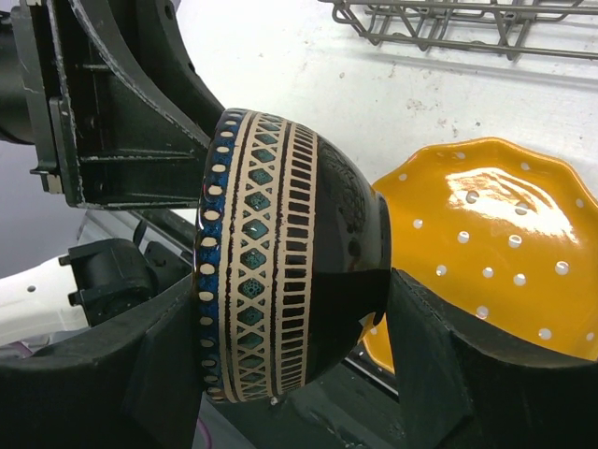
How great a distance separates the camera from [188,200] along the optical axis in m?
0.194

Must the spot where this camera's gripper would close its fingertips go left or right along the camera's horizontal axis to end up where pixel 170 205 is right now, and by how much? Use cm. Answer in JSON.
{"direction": "left", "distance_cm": 6.2}

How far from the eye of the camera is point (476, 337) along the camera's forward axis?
82 millimetres

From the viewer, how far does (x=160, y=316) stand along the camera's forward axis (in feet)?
0.311

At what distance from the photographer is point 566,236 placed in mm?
269

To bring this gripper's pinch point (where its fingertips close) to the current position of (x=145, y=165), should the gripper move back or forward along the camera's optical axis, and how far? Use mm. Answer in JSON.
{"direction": "forward", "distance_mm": 42}

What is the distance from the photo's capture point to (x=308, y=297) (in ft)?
0.371

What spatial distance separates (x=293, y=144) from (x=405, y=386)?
0.080m

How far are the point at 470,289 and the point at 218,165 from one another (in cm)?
24.7

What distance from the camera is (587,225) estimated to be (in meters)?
0.260

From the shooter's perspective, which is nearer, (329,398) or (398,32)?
(329,398)

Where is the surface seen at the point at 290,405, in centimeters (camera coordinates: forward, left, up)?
(42.0, 0.9, -18.7)

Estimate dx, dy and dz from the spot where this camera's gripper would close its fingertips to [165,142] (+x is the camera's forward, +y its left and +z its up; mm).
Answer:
(37, 61, 55)

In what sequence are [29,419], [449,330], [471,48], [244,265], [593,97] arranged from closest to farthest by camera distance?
1. [29,419]
2. [449,330]
3. [244,265]
4. [593,97]
5. [471,48]

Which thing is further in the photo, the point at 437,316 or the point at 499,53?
the point at 499,53

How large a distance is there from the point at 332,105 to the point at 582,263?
295mm

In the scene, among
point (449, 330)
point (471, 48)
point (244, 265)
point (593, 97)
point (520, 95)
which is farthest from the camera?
point (471, 48)

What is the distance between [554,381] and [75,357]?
0.070 meters

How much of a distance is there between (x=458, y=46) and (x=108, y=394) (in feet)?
1.368

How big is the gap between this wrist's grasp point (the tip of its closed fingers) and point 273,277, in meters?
0.041

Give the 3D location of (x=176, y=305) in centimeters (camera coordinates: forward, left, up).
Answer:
(10.3, 3.1, -2.0)

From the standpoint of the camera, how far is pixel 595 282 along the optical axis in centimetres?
25.4

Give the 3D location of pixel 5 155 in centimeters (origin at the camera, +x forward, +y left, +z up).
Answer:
(58.1, 41.9, 9.8)

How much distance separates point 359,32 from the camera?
434 mm

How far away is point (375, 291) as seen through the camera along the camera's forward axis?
0.426 feet

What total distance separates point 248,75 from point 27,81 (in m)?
0.394

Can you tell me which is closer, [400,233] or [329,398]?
[400,233]
